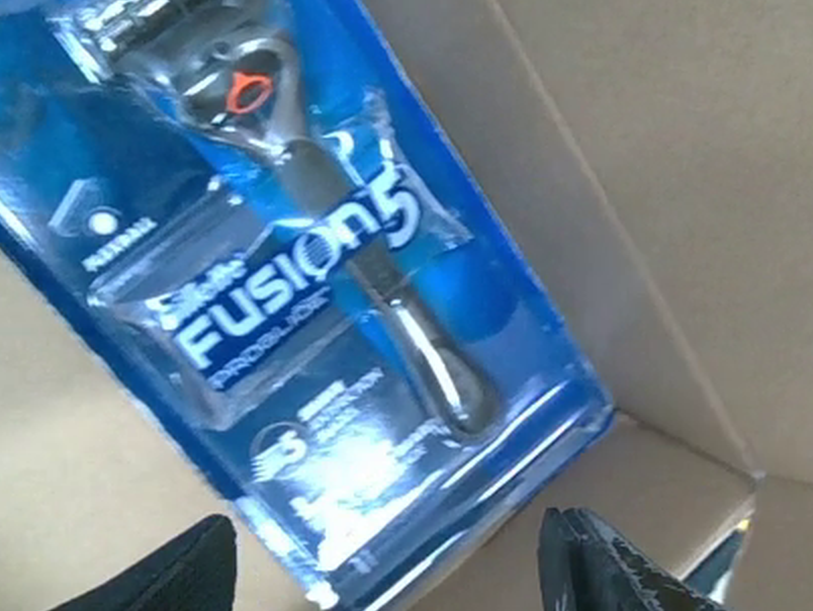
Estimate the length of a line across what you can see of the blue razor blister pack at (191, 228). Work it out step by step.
True size ≈ 10.2 cm
Edges: (76, 332), (392, 50)
Apparent size = √((392 − 76)² + (332 − 50)²) = 424 px
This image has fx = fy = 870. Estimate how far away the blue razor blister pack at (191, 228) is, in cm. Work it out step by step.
Depth = focal length × true size / apparent size = 870 × 10.2 / 424 = 20.9 cm
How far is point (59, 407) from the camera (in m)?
0.208
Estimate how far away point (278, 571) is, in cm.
23.7
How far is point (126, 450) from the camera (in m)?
0.216
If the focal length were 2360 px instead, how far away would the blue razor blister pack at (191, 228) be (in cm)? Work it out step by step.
Depth = focal length × true size / apparent size = 2360 × 10.2 / 424 = 56.8 cm
